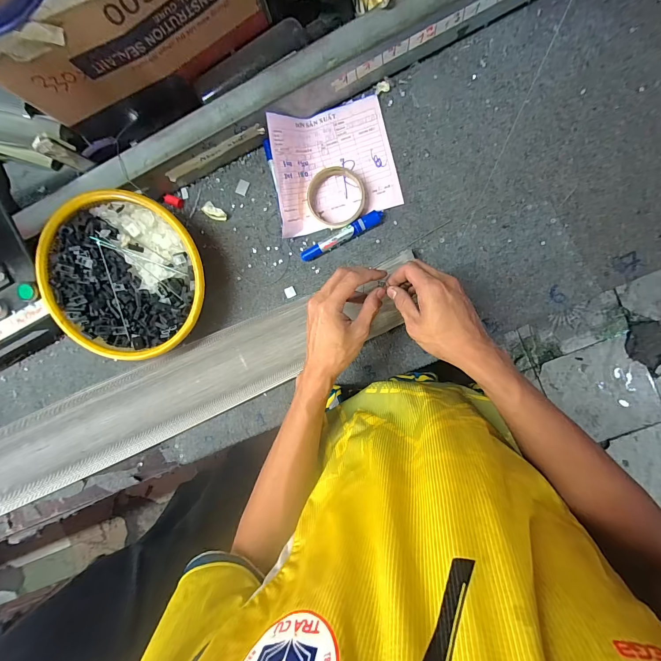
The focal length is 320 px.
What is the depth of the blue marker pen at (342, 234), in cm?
49.4
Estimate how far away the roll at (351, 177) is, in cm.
48.4
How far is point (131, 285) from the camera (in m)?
0.447
